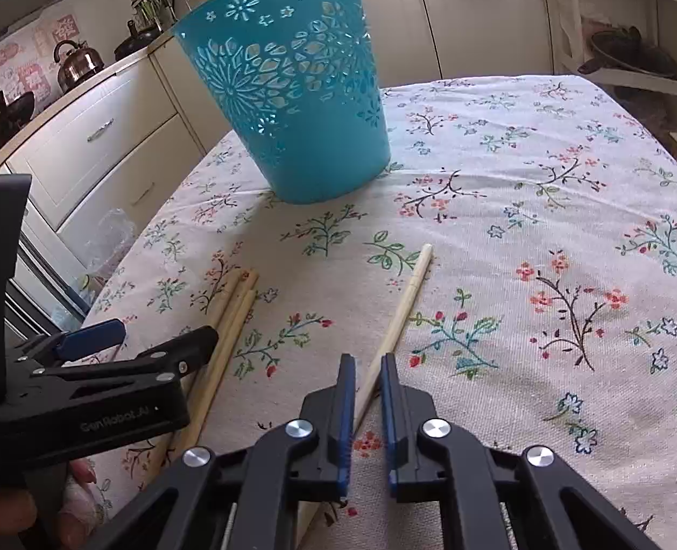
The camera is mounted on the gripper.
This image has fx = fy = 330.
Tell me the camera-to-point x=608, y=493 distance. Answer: 6.1 cm
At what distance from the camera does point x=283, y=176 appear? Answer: 22.4 cm
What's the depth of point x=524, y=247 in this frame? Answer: 14.5 cm
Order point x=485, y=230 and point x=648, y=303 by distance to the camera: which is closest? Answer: point x=648, y=303
